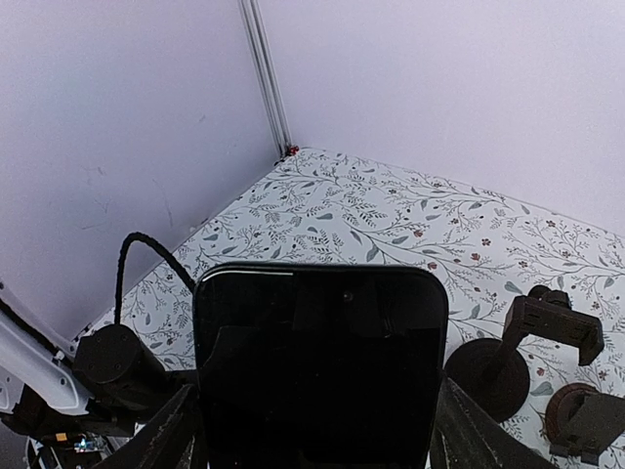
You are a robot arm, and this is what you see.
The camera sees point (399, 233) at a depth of 54.9cm.
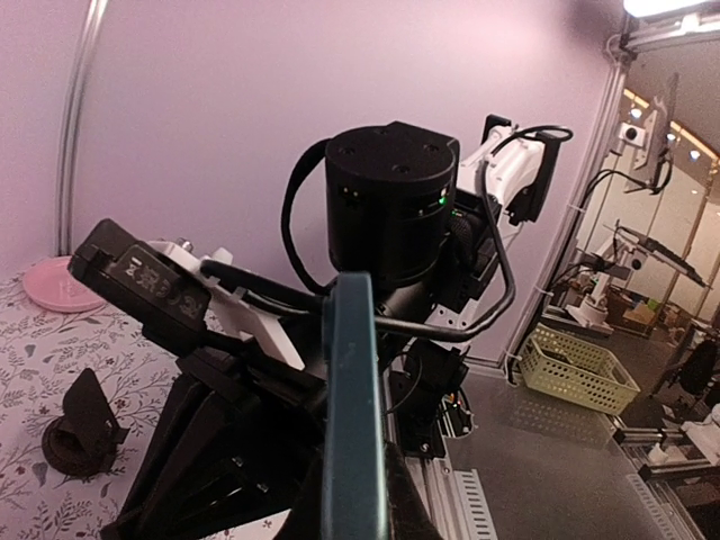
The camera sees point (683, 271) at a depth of 51.5cm.
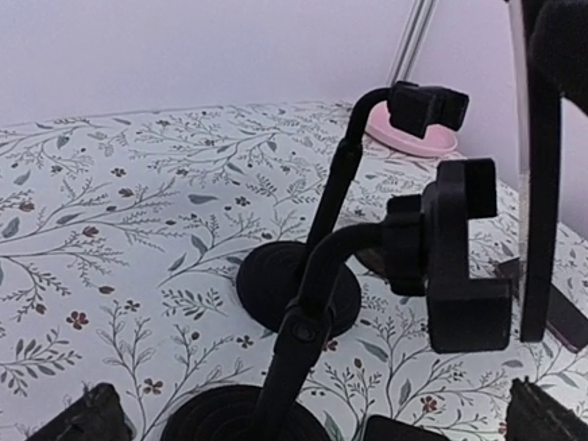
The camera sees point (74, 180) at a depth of 44.9cm.
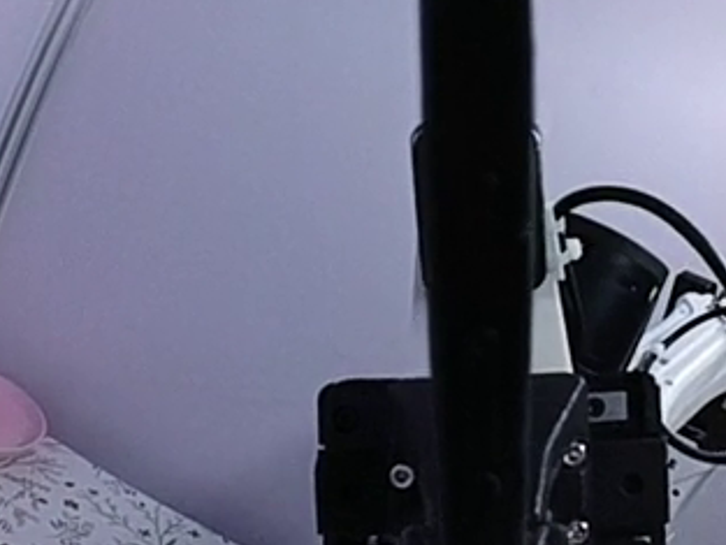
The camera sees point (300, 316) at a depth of 84.9cm.
